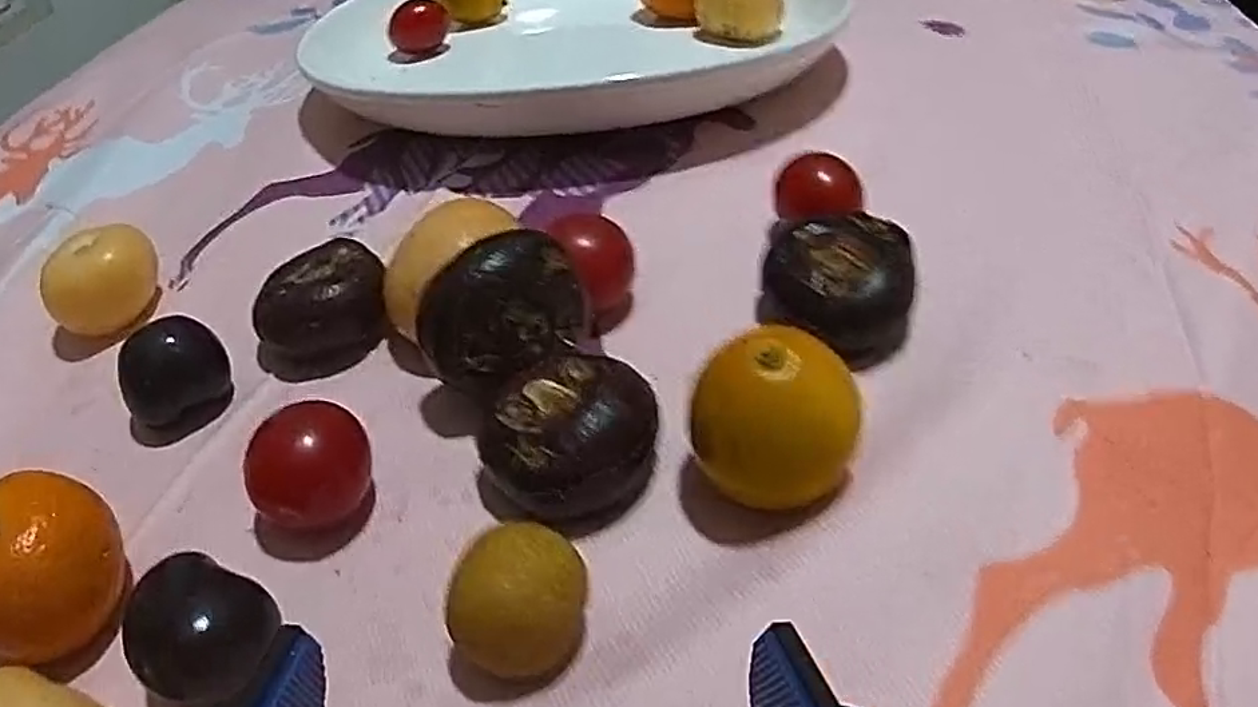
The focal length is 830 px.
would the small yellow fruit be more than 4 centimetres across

no

